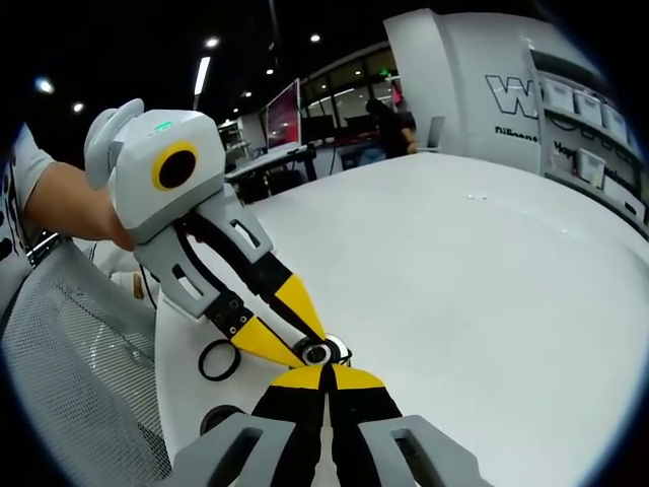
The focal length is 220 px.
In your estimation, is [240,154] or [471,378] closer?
[471,378]

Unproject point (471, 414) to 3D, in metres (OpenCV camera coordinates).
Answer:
(0.091, 0.099, 0.086)

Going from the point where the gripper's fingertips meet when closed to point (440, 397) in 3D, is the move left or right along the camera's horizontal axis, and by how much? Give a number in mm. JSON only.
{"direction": "right", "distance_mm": 70}

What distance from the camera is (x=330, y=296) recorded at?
0.208 m

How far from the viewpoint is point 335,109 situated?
3418 mm

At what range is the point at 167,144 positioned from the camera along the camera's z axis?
67 millimetres

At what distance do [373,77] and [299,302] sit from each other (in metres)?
3.950

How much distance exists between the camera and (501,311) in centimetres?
14.2

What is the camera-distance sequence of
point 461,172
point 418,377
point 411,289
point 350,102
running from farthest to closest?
point 350,102, point 461,172, point 411,289, point 418,377

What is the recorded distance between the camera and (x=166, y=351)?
0.171 meters

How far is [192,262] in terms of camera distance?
11.5 cm

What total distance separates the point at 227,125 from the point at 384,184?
16.961ft

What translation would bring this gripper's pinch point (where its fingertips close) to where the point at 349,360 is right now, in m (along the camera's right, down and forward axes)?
(0.012, 0.011, 0.015)

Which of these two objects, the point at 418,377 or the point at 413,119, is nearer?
the point at 418,377

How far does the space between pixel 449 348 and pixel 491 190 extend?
0.463 m

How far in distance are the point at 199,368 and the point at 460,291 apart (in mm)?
254

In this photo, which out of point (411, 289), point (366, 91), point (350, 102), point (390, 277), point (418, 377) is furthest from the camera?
point (350, 102)

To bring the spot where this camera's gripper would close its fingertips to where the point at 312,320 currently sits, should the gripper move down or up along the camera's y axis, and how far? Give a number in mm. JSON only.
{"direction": "up", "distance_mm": 20}

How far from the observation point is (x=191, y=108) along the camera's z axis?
262.6cm

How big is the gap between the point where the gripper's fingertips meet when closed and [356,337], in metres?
0.042

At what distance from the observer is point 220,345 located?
175 millimetres

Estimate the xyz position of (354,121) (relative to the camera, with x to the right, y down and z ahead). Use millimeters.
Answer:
(415, -2083, 2769)

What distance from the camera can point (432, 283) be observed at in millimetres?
194

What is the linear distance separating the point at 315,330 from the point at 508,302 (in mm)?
180

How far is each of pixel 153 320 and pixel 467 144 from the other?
2.563m

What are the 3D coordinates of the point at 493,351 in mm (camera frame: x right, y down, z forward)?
(127, 71, 117)
